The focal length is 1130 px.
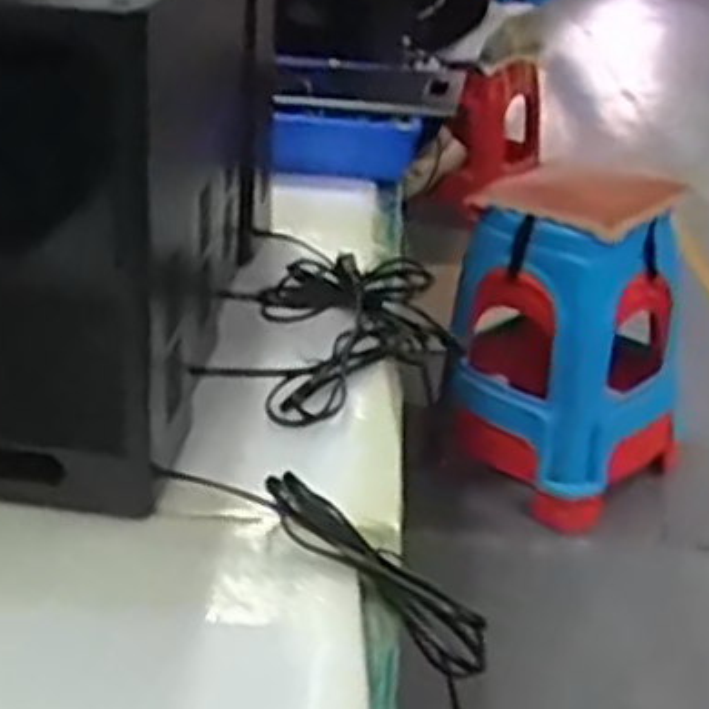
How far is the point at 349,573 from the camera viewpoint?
2.468 feet

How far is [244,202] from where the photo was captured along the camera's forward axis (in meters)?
1.123

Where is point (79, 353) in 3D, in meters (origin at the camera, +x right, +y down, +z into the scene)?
(-0.181, -0.001, 0.732)

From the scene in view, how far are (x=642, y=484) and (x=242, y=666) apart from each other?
5.066 feet

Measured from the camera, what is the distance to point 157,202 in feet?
3.366

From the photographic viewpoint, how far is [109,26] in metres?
0.601

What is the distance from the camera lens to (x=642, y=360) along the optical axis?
2.086m

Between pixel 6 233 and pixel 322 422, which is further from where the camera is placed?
pixel 322 422

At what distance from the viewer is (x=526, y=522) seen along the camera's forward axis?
2032mm

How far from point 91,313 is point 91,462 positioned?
0.360 feet

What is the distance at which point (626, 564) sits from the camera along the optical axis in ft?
6.068

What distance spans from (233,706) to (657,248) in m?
1.464

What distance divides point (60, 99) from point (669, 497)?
1685mm

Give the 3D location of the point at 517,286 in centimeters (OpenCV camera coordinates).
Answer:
(28.5, -12.1, 199.9)

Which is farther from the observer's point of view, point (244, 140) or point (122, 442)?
point (244, 140)

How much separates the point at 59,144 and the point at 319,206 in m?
0.680

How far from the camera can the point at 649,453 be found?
209.8cm

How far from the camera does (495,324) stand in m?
2.061

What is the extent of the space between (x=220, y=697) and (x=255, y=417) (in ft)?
0.965

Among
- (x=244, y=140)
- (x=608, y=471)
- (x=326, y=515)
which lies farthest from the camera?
(x=608, y=471)

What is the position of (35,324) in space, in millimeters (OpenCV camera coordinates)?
(-208, -19, 724)

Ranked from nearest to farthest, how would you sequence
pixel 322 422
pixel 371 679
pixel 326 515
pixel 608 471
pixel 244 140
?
pixel 371 679 < pixel 326 515 < pixel 322 422 < pixel 244 140 < pixel 608 471

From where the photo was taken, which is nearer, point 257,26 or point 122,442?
point 122,442
